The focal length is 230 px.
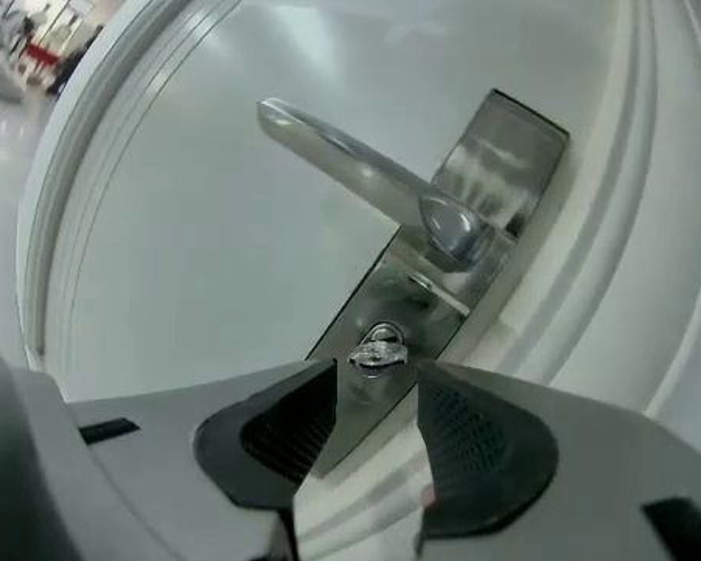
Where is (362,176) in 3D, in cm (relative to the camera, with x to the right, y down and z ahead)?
(0.5, -4.3, 8.9)

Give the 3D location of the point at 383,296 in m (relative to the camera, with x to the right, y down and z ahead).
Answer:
(0.020, 0.010, 0.145)

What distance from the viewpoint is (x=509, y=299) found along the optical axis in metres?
0.129

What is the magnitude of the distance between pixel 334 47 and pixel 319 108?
7.9cm

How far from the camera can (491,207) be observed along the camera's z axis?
126 mm

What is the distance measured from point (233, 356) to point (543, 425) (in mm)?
204

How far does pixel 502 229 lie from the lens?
0.123m

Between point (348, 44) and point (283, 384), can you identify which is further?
point (348, 44)

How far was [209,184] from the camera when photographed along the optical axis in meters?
0.197

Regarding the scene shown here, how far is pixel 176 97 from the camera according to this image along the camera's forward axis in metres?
0.225

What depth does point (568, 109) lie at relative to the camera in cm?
10.6

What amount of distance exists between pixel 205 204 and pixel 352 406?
0.212 metres

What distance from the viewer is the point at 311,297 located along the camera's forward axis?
0.546 ft

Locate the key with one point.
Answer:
(378, 350)

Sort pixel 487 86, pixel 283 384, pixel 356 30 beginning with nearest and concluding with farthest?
pixel 283 384, pixel 487 86, pixel 356 30

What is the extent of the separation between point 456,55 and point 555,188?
14.0 centimetres

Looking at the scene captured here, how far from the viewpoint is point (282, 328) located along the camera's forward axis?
0.569 feet

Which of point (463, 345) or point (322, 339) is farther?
point (322, 339)
